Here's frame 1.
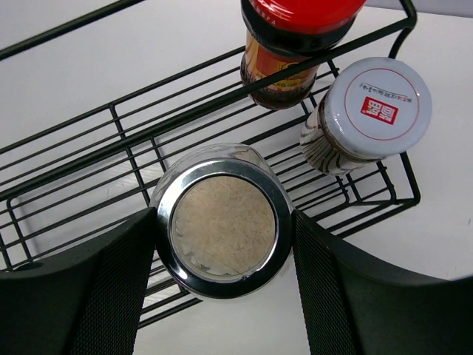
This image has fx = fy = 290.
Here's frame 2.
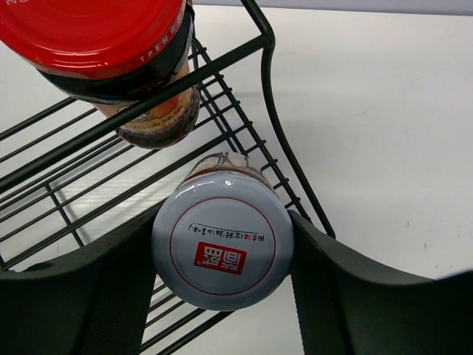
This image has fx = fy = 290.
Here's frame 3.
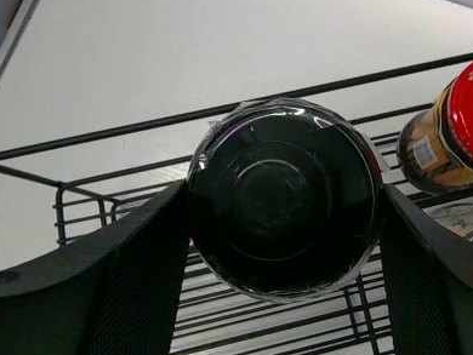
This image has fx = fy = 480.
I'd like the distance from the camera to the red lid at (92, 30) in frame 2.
0.087 metres
